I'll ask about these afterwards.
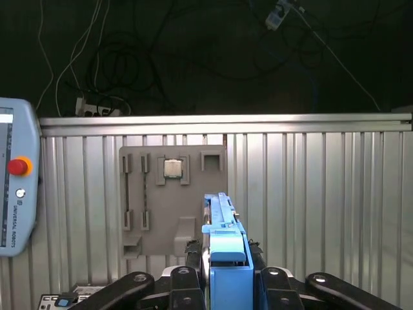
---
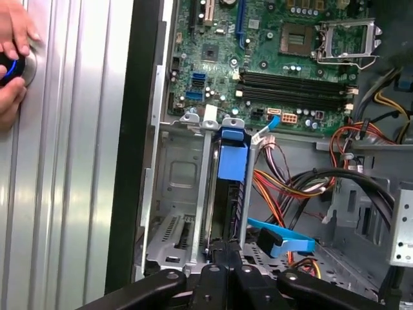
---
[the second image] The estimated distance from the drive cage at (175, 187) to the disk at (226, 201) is 161mm.
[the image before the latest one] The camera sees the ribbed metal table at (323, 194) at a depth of 509mm.
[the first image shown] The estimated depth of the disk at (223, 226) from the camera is 156mm.
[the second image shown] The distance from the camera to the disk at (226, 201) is 205mm.
